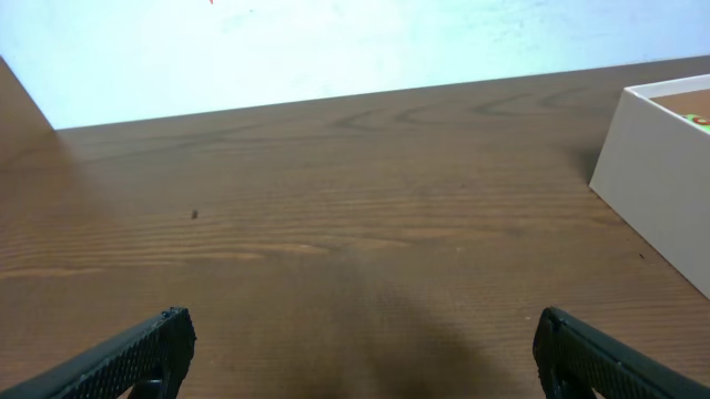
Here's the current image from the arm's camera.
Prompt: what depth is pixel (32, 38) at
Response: That's 20.8 in.

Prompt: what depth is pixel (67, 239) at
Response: That's 15.1 in.

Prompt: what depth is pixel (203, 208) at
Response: That's 15.8 in.

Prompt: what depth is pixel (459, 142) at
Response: That's 17.5 in.

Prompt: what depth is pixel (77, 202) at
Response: That's 17.4 in.

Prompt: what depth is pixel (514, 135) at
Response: That's 17.5 in.

